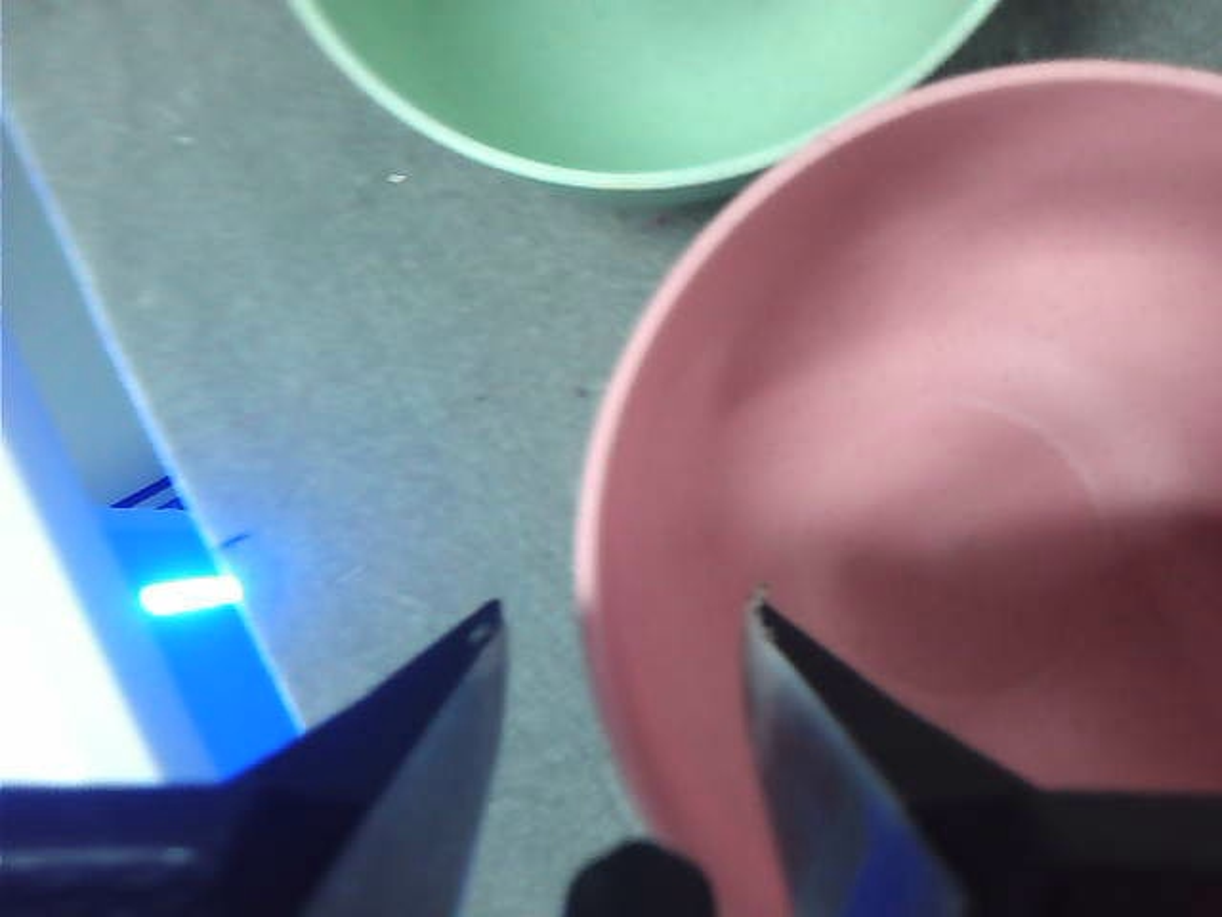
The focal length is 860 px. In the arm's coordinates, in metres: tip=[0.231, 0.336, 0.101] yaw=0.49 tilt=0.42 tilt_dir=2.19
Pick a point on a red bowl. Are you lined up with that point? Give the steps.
Red bowl: at (955, 440)
Spot straight below the gripper: (626, 620)
Error right in the picture ≈ 0.072 m
Error up in the picture ≈ 0.034 m
Picture right, in the arm's axes = (cos(yaw), sin(yaw)) = (cos(0.49), sin(0.49)) = (0.882, 0.471)
Picture up, in the arm's axes = (-sin(yaw), cos(yaw)) = (-0.471, 0.882)
Move = error right * picture right + error up * picture up = 0.072 * (0.882, 0.471) + 0.034 * (-0.471, 0.882) = (0.047, 0.064) m
New position = tip + move = (0.231, 0.336) + (0.047, 0.064) = (0.278, 0.400) m
Length of the move = sqrt(0.047^2 + 0.064^2) = 0.079 m
Lined up (within 0.02 m)? 0.079 >= 0.02, so no
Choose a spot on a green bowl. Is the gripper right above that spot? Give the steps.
Green bowl: at (659, 86)
Spot straight below the gripper: (626, 620)
Error right in the picture ≈ 0.003 m
Error up in the picture ≈ 0.118 m
Picture right, in the arm's axes = (cos(yaw), sin(yaw)) = (cos(0.49), sin(0.49)) = (0.882, 0.471)
Picture up, in the arm's axes = (-sin(yaw), cos(yaw)) = (-0.471, 0.882)
Move = error right * picture right + error up * picture up = 0.003 * (0.882, 0.471) + 0.118 * (-0.471, 0.882) = (-0.053, 0.105) m
New position = tip + move = (0.231, 0.336) + (-0.053, 0.105) = (0.178, 0.441) m
Length of the move = sqrt((-0.053)^2 + 0.105^2) = 0.118 m
Lined up (within 0.02 m)? 0.118 >= 0.02, so no
